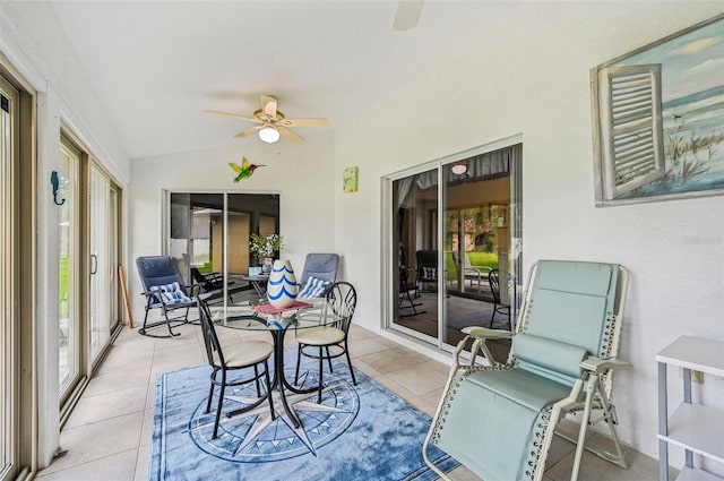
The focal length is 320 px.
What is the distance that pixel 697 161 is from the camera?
66.9 inches

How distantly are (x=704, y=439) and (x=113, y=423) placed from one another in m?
3.27

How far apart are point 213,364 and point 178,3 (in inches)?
90.6

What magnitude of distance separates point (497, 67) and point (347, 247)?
3085 mm

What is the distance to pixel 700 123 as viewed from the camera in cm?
169

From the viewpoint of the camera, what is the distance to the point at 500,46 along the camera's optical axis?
8.82 ft

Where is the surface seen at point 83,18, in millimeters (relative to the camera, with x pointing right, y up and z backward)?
(-1722, 1369, -1994)

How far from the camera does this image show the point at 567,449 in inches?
76.2

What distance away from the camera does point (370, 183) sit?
14.6ft

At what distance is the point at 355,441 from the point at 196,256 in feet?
14.2

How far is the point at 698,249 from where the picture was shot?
67.0 inches

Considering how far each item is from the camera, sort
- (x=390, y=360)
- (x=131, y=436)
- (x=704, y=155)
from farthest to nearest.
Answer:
(x=390, y=360) > (x=131, y=436) > (x=704, y=155)

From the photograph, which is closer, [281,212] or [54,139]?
[54,139]

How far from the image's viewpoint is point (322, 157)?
17.8 ft

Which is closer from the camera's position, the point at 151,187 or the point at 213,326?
the point at 213,326

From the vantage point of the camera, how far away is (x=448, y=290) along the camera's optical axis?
11.5 ft

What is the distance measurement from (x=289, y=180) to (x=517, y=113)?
373cm

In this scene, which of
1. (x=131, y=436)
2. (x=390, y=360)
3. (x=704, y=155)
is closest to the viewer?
(x=704, y=155)

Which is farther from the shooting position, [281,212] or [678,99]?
[281,212]

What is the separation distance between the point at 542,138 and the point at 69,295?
3.95m

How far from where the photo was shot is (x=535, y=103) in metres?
2.43

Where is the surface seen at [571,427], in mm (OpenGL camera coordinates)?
(1395, -1241, -2146)

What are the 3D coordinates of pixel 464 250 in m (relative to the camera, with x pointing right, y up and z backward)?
(1.06, -0.11, -3.36)
